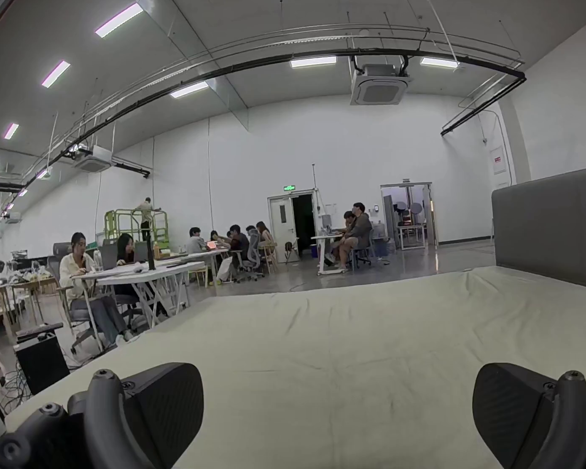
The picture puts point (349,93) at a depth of 6.95 metres.
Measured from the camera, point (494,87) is 4.94 metres away.
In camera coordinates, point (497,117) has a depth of 5.21 metres.
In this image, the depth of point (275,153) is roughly 7.35 metres.
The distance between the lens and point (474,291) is 0.85 metres.
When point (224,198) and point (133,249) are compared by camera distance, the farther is point (224,198).
